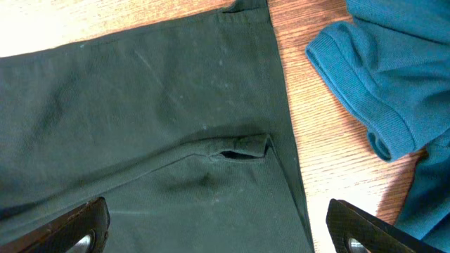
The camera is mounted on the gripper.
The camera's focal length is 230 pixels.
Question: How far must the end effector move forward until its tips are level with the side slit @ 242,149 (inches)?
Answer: 3.6 in

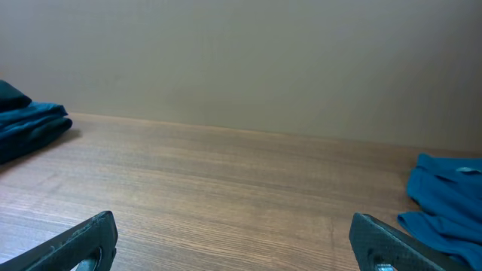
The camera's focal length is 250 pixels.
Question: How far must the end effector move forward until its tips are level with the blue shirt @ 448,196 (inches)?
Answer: 9.0 in

